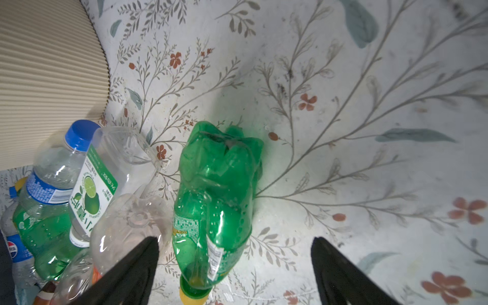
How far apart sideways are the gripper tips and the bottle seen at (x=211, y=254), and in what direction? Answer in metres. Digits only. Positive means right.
-0.014
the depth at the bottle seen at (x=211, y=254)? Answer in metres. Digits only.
0.104
